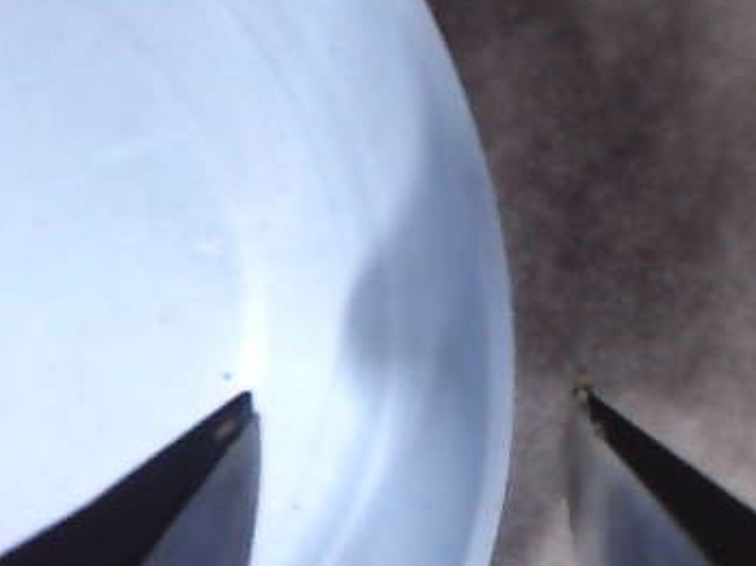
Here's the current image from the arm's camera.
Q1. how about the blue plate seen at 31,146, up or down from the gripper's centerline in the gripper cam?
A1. up

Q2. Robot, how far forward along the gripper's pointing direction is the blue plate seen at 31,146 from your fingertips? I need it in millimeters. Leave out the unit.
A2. 34

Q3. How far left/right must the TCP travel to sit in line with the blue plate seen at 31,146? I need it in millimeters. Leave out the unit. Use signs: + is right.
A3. -60

